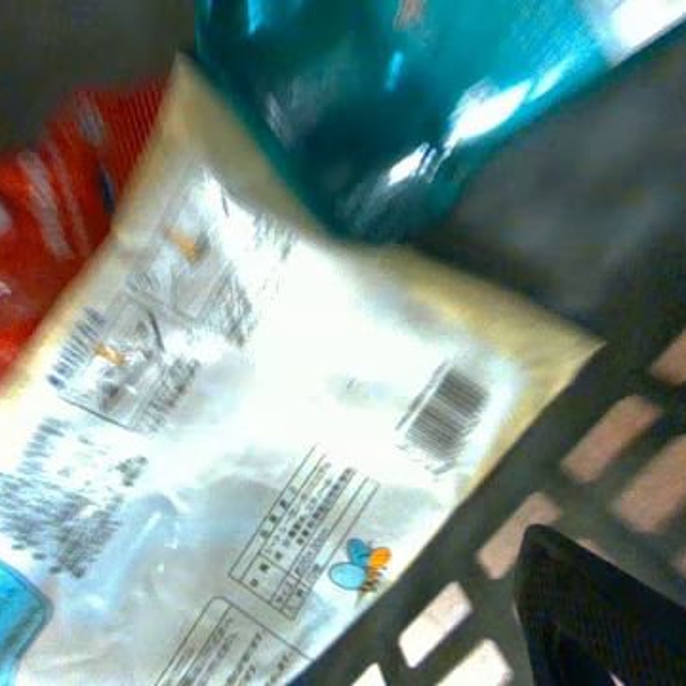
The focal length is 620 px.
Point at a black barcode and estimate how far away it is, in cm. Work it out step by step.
Pixel: (443, 416)
Edge pixels: (419, 454), (471, 379)
Size in pixels = √((471 - 419)² + (454 - 379)²) = 91 px
Real size ≈ 2.3 cm
Distance = focal length · real size / size in pixels = 620 · 2.3 / 91 = 15.7 cm
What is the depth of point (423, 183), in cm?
14.9
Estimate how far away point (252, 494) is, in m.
0.157
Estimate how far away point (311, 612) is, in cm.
15.5
